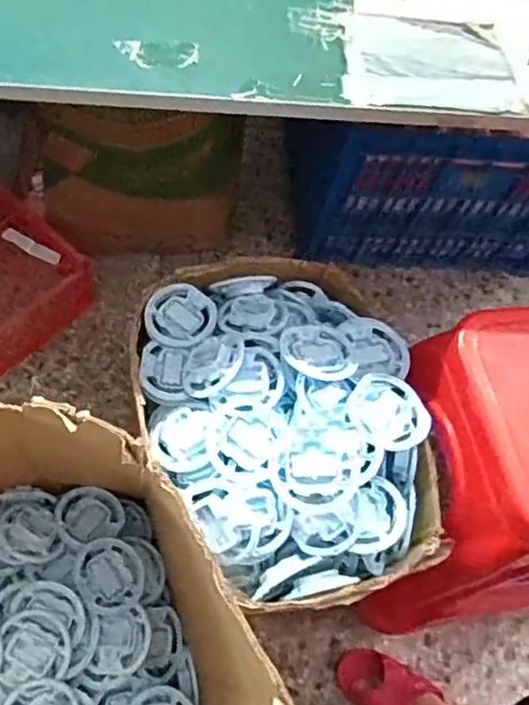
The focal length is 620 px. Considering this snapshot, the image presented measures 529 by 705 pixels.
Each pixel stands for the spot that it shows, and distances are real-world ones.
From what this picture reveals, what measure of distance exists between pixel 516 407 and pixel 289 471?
30.7cm

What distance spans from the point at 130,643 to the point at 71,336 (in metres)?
0.707

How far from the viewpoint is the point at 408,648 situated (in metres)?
1.232

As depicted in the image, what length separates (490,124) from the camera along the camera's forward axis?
750 millimetres

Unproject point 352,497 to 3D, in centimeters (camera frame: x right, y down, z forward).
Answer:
(10.6, 18.1, 81.3)

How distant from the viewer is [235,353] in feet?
2.875

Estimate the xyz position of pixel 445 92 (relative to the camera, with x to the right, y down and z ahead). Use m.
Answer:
(0.205, -0.301, 0.728)

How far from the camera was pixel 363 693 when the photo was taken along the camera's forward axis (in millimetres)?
1152

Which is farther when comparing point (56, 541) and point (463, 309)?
point (463, 309)

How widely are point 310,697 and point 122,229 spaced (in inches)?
40.98

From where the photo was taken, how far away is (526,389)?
2.851ft

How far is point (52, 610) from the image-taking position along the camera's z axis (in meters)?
0.892

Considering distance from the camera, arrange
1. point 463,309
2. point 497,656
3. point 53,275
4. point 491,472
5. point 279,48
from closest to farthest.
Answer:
1. point 279,48
2. point 491,472
3. point 497,656
4. point 53,275
5. point 463,309

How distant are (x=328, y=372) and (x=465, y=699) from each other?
73.2 centimetres

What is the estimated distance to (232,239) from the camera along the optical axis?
1.620m

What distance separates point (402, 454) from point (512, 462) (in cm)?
13.9

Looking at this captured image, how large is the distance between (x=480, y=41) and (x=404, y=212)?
695 mm

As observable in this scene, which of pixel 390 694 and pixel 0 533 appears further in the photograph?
pixel 390 694

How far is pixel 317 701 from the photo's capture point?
44.83 inches

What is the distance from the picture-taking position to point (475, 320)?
895 millimetres

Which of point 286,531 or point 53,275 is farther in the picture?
point 53,275

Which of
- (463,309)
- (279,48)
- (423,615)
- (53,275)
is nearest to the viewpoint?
(279,48)

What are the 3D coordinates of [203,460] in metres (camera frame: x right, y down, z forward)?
(-0.084, 0.142, 0.829)
